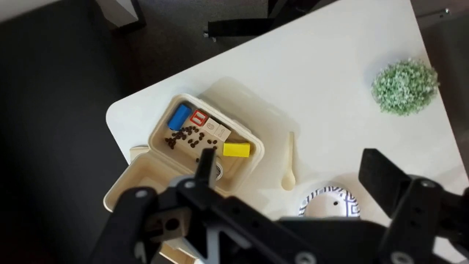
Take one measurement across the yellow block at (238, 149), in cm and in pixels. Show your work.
Real size ≈ 6.2 cm
Edge pixels: (223, 148), (249, 150)
Apparent size = sqrt((249 - 223)^2 + (150 - 148)^2) = 26 px
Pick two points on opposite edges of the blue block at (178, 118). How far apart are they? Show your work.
Real size ≈ 6.6 cm
Edge pixels: (171, 130), (187, 106)
Apparent size = sqrt((187 - 171)^2 + (130 - 106)^2) = 29 px
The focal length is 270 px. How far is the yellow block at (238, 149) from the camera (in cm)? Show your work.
Distance = focal length * real size / apparent size = 270 * 6.2 / 26 = 64.4 cm
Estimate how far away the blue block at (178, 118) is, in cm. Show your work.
Distance = focal length * real size / apparent size = 270 * 6.6 / 29 = 61.4 cm
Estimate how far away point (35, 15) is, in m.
0.824
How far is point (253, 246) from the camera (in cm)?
7.6
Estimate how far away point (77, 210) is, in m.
0.921
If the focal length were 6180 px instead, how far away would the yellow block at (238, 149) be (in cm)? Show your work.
Distance = focal length * real size / apparent size = 6180 * 6.2 / 26 = 1473.7 cm
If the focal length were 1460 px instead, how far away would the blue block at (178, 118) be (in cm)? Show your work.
Distance = focal length * real size / apparent size = 1460 * 6.6 / 29 = 332.3 cm
